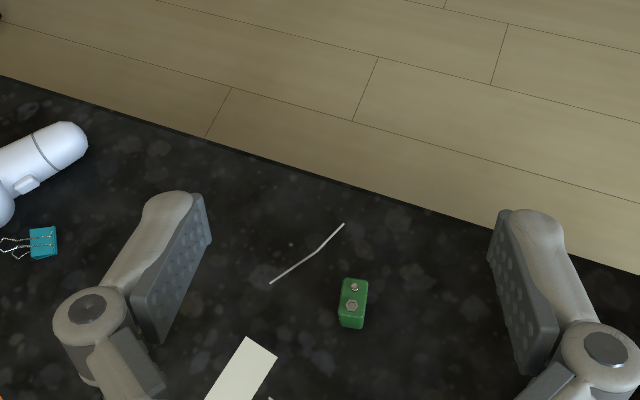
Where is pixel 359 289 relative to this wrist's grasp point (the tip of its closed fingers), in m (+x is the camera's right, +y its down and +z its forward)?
(0.020, 0.055, 0.207)

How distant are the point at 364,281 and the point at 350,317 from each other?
0.026 meters

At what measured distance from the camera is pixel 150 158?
432 mm

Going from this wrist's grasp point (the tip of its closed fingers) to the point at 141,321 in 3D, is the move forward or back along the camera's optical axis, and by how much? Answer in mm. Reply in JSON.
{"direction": "back", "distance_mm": 23}

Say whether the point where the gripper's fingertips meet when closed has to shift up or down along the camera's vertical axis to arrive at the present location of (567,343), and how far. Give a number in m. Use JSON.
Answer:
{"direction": "down", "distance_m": 0.019}

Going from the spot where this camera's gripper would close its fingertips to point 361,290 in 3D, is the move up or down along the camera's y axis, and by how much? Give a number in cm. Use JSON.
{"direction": "down", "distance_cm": 5.6}

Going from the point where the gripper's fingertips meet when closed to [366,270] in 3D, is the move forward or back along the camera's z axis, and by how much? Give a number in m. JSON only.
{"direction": "forward", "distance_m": 0.257}

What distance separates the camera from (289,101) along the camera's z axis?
96.9cm

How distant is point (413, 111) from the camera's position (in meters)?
0.941

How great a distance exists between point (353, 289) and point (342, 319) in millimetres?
26

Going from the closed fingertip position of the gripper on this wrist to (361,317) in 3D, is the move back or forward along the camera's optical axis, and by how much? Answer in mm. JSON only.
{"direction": "forward", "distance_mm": 199}

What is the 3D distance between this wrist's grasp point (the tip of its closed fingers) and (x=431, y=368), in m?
0.263

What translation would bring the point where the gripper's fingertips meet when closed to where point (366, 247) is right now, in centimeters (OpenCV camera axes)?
(3.1, 3.2, 26.5)

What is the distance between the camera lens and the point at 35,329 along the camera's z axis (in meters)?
0.375

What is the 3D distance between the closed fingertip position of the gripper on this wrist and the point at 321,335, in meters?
0.258

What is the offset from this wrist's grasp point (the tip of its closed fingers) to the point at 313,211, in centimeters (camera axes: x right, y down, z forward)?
(-1.2, 0.4, 28.1)

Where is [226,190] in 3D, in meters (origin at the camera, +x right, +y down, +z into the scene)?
(-0.080, -0.008, 0.414)

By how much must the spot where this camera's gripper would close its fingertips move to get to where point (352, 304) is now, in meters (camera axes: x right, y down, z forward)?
(0.015, 0.064, 0.202)

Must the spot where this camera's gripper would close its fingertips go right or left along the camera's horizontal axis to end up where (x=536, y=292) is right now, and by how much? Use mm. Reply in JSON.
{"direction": "right", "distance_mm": 35}
